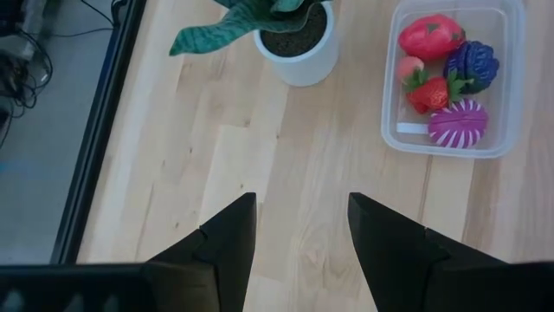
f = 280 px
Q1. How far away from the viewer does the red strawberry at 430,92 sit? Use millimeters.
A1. That's 291 millimetres.

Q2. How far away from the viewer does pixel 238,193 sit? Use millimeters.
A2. That's 394 millimetres.

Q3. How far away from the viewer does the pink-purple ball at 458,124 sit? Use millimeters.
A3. That's 287 millimetres.

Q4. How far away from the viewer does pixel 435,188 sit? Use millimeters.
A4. That's 323 millimetres.

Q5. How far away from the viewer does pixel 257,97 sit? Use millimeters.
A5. That's 406 millimetres.

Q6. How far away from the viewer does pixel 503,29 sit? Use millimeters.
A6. That's 321 millimetres.

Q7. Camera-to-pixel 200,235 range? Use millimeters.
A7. Somewhere near 70 millimetres.

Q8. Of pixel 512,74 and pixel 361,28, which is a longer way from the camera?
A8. Pixel 361,28 is farther.

